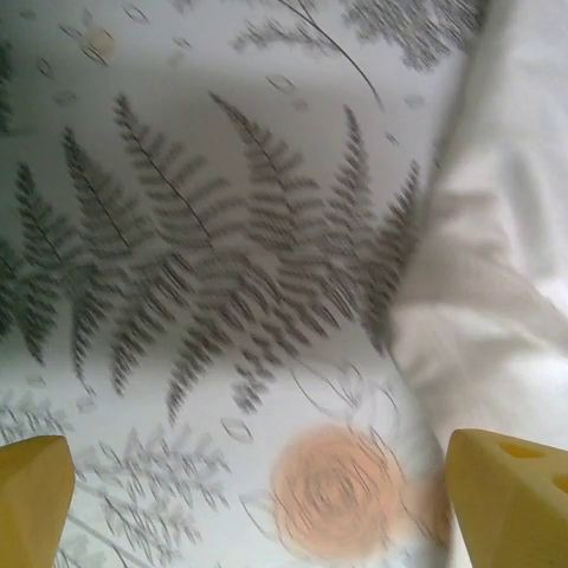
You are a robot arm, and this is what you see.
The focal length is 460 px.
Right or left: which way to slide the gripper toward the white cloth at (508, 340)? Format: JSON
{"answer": "right"}
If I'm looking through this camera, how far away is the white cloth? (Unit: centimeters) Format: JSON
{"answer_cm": 14.4}
